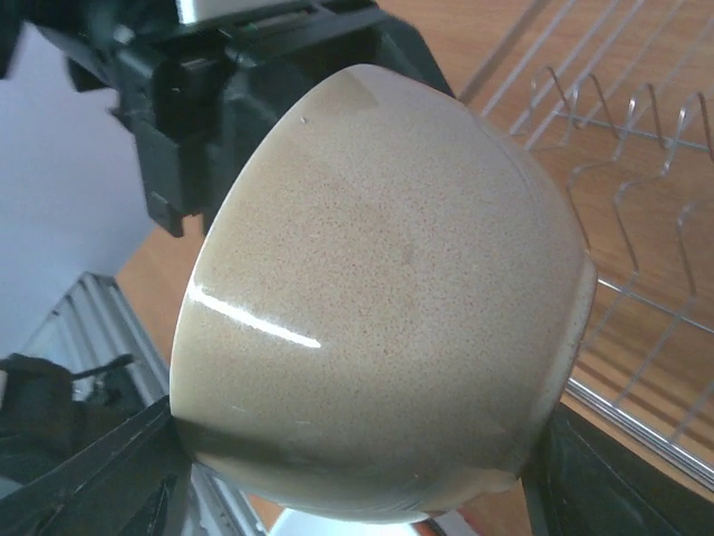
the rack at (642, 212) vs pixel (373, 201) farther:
The rack at (642, 212)
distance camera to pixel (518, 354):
0.072 m
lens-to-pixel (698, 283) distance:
0.270 m
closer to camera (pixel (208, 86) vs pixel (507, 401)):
Pixel (507, 401)
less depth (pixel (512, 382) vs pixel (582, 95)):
Pixel (512, 382)
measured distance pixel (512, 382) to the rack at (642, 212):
0.297 m
